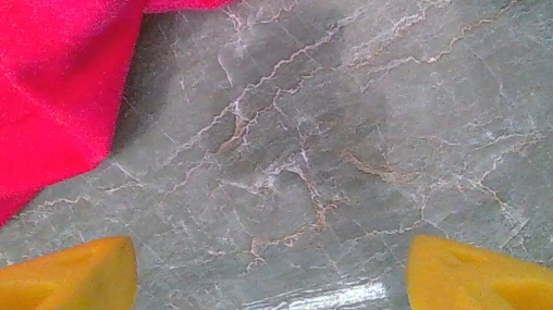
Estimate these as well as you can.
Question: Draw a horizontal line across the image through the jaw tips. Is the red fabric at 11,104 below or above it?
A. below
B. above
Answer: B

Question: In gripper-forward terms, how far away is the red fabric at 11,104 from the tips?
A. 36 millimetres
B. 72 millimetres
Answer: B

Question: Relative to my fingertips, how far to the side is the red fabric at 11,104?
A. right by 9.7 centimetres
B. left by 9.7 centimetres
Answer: B

